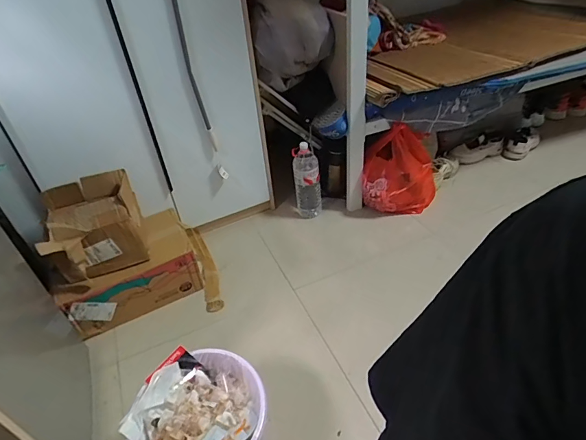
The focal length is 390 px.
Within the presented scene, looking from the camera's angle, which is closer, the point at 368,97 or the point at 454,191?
the point at 368,97

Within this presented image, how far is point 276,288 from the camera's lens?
1.39 meters

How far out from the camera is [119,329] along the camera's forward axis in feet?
4.20

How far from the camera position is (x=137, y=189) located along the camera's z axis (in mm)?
1398

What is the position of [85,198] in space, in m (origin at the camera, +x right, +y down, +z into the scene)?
(-0.662, -0.070, 1.225)

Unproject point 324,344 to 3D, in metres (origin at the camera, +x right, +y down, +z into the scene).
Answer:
(0.098, 0.384, 1.201)

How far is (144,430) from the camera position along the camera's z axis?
77.9 centimetres

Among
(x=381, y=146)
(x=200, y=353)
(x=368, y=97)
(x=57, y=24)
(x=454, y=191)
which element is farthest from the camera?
(x=454, y=191)

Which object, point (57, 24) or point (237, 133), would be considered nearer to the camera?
point (57, 24)

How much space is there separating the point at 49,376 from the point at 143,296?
337mm

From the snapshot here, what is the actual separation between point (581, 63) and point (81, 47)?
2.13 metres

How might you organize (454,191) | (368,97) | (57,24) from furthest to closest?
(454,191)
(368,97)
(57,24)

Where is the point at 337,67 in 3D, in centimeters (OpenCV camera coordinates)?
(15.7, -53.3, 135.8)

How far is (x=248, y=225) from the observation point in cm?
162.9

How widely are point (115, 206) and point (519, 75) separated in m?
1.69

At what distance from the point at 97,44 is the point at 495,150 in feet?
6.22

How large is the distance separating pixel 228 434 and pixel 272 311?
0.56 meters

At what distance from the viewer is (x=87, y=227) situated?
1112 millimetres

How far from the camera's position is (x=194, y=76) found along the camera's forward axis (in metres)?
1.30

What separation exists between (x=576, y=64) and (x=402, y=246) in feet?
4.09

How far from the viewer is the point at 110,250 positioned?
46.62 inches

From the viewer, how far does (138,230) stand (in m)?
1.22

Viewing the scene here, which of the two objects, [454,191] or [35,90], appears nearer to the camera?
[35,90]
